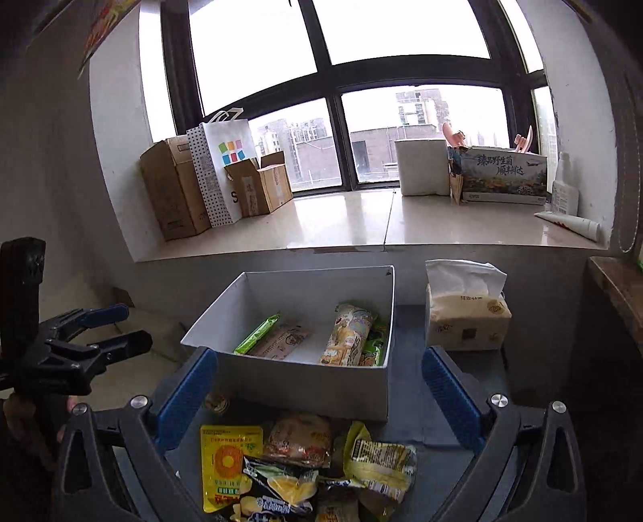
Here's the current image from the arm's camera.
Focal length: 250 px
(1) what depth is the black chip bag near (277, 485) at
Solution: 19.2 centimetres.
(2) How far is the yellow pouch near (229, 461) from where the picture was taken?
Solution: 22.5 centimetres.
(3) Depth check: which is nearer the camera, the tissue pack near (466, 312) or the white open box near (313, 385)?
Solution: The white open box.
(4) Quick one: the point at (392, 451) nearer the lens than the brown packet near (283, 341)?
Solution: Yes.
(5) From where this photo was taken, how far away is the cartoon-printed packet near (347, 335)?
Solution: 34.6 centimetres.
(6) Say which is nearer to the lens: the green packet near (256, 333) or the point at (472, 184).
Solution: The green packet near (256, 333).
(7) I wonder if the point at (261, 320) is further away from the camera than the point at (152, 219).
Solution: No.
